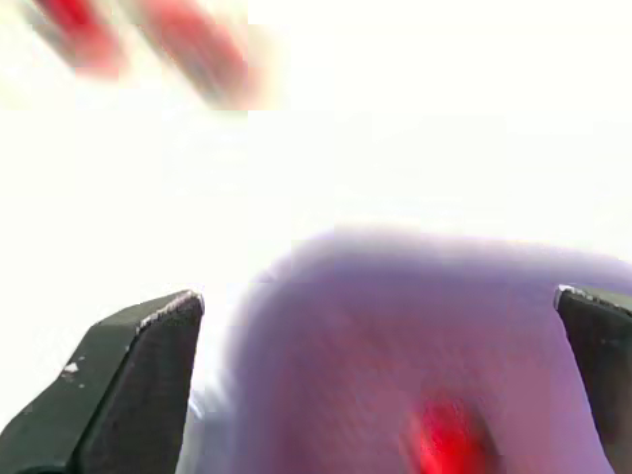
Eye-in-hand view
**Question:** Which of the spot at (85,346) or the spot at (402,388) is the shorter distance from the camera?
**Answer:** The spot at (85,346)

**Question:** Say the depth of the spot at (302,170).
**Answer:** Around 24.5 cm

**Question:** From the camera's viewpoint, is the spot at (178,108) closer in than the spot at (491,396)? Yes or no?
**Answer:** No

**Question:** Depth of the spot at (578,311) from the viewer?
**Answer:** Around 9.1 cm

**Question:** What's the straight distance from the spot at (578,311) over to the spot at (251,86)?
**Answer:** Around 20.4 cm

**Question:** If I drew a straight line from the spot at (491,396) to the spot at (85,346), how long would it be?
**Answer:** Around 16.6 cm

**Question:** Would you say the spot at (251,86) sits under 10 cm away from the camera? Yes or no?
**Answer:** No

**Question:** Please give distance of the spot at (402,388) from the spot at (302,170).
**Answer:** Around 10.7 cm

